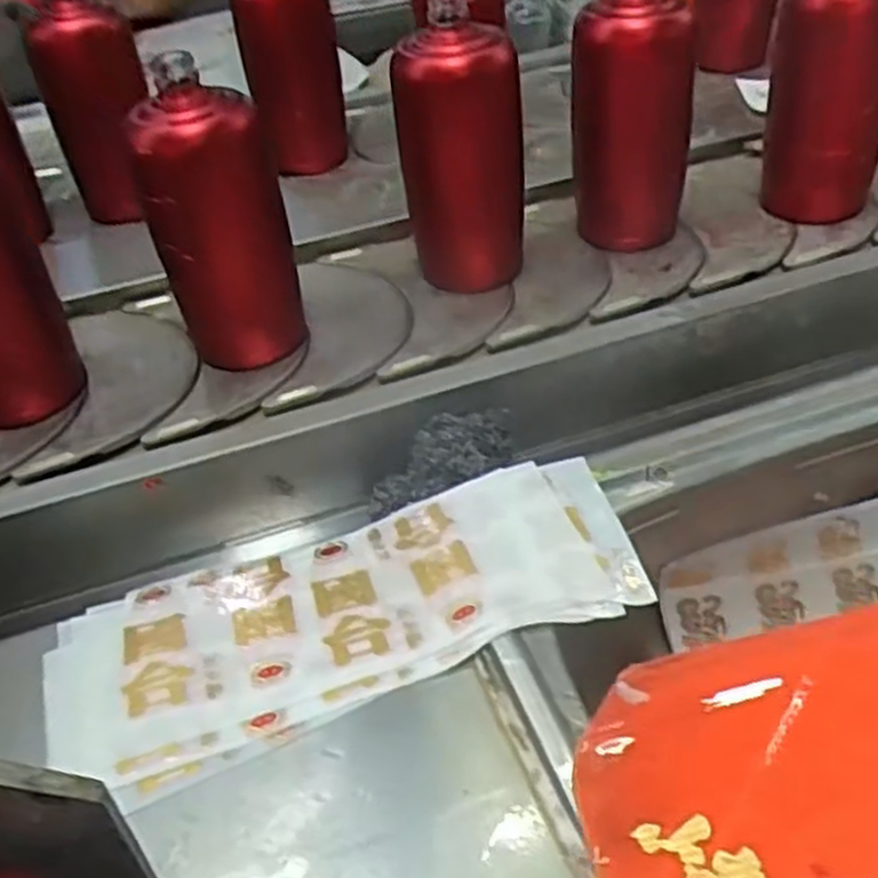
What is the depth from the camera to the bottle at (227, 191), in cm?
55.9
